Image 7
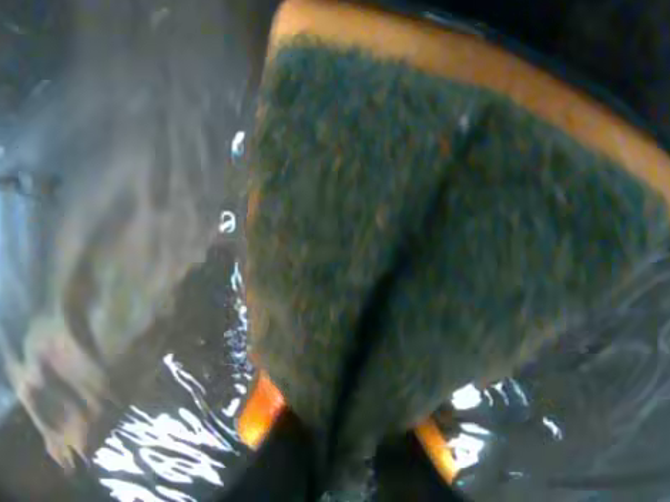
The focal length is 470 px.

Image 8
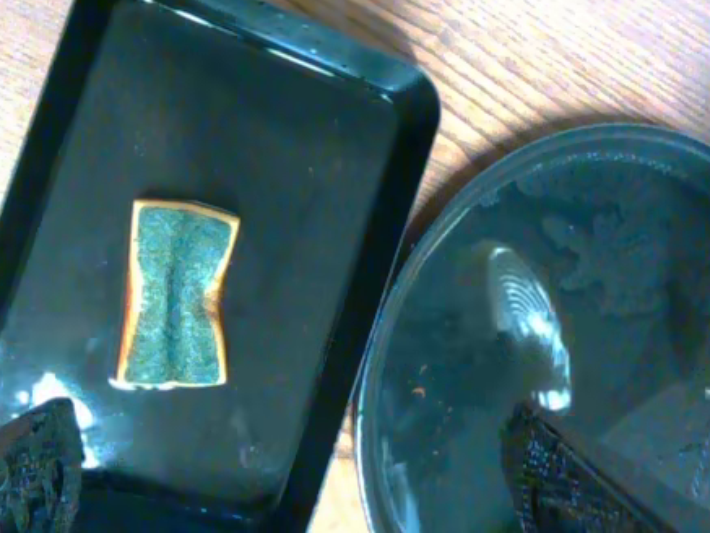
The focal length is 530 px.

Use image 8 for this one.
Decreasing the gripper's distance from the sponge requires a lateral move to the left.
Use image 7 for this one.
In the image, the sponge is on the right.
